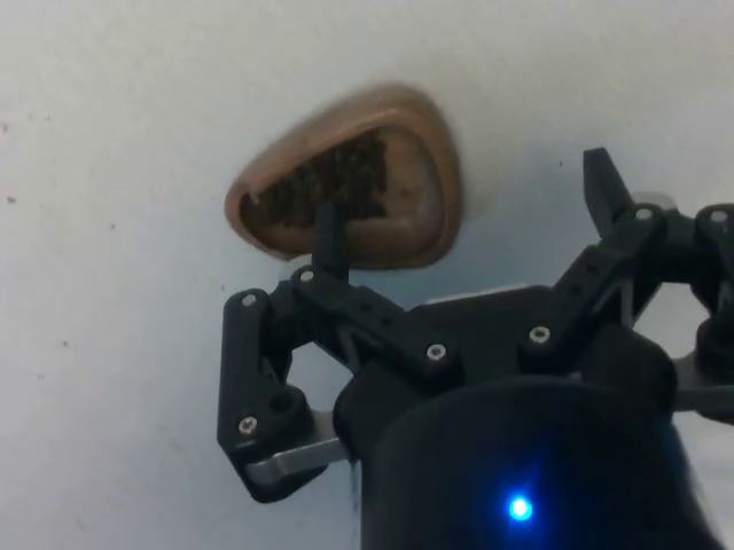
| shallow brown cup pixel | (420, 189) |
